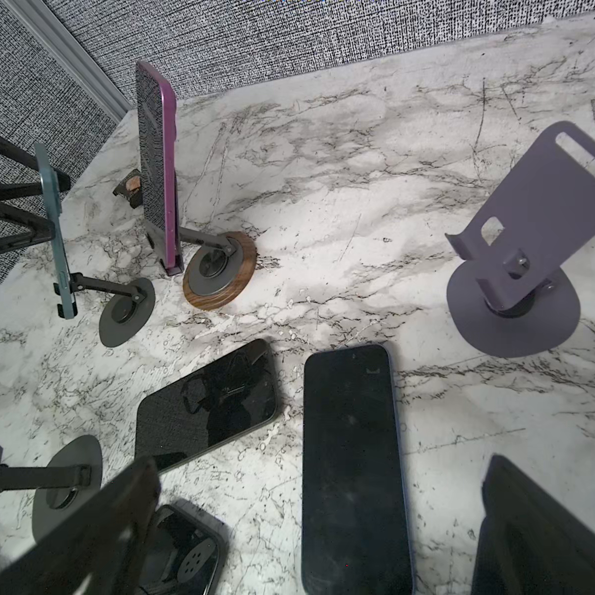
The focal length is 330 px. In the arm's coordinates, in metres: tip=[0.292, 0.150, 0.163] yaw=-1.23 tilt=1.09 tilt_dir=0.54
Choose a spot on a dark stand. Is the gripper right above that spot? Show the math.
Dark stand: at (127, 318)
Where the gripper would land: (410, 507)
Gap right in the image ≈ -0.320 m
Gap up in the image ≈ 0.189 m
Image right, in the arm's axes = (cos(yaw), sin(yaw)) = (cos(-1.23), sin(-1.23)) = (0.334, -0.942)
Image up, in the arm's axes = (-sin(yaw), cos(yaw)) = (0.942, 0.334)
Move = gap right × image right + gap up × image up = -0.320 × (0.334, -0.942) + 0.189 × (0.942, 0.334) = (0.071, 0.365) m
Goal = tip + move = (0.292, 0.150) + (0.071, 0.365) = (0.363, 0.515) m
Length of the move = √(0.071² + 0.365²) = 0.372 m
Lined up (within 0.02 m)? 0.372 ≥ 0.02, so no
